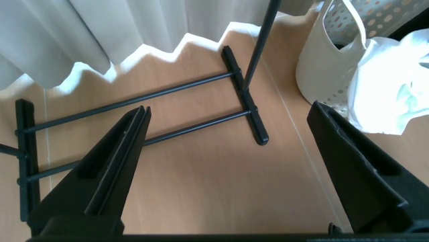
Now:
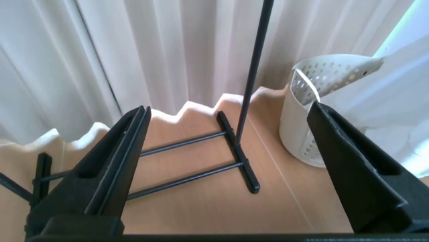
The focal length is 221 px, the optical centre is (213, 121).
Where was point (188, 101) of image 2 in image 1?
[186, 33]
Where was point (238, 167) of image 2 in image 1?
[245, 115]
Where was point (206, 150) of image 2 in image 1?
[208, 95]
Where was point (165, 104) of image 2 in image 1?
[157, 38]
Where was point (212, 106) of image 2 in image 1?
[217, 40]
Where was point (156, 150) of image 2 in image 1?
[151, 96]
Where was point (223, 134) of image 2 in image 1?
[229, 75]
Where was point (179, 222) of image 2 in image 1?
[180, 175]
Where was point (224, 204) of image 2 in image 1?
[229, 156]
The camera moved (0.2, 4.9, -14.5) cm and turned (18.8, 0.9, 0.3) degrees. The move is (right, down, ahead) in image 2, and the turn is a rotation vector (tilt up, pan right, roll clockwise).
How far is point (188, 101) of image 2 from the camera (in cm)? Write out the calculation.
Same point in image 1: (186, 33)
Lens distortion: small
Corrected for the turn = (186, 33) rotated by (-18.8, -0.9, -0.3) degrees = (184, 110)
Parallax in y = 110 - 101 = 9 px, too small to triangulate
Depth ≈ 109.7 cm
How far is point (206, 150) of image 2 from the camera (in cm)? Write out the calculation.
Same point in image 1: (208, 95)
Lens distortion: small
Corrected for the turn = (208, 95) rotated by (-18.8, -0.9, -0.3) degrees = (204, 168)
Parallax in y = 168 - 150 = 18 px
Pixels from centre = 168 - 121 = 47 px
Depth = (focal length · move down - pixels from centre · move ahead) / parallax = (221 · 4.9 - 47 · (-14.5)) / 18 = (1082.9 - (-681.5)) / 18 = 1764.4 / 18 = 98.0 cm
